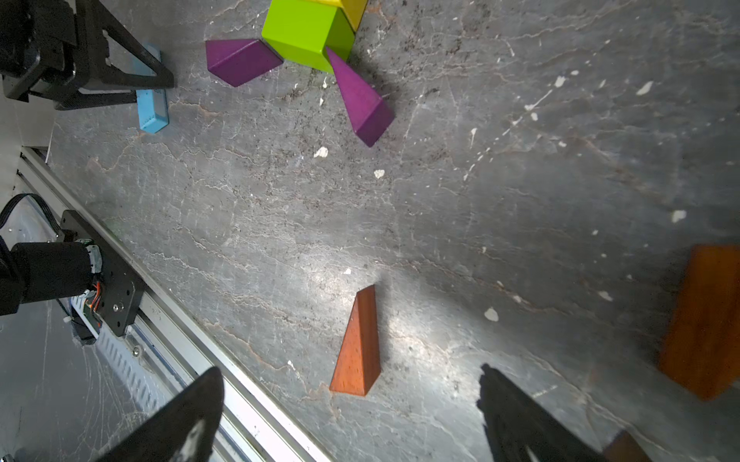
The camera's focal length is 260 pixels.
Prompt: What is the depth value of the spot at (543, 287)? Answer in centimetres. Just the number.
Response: 14.7

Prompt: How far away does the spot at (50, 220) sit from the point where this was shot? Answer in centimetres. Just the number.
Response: 36.5

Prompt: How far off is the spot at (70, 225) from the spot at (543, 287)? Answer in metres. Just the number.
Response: 0.532

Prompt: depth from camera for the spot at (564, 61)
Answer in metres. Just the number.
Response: 0.145

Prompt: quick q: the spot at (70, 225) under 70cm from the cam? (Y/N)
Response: Y

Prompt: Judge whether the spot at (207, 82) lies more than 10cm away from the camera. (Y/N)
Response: Y

